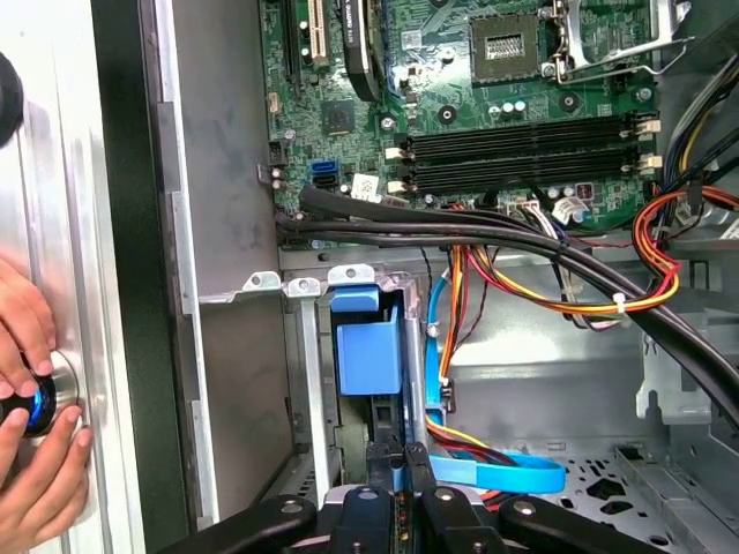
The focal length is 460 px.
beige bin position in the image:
not in the image
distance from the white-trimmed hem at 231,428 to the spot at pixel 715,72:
not in the image
more remote of the spot at pixel 523,185 and the blue-lit knob:
the blue-lit knob
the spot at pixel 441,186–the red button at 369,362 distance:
no red button visible
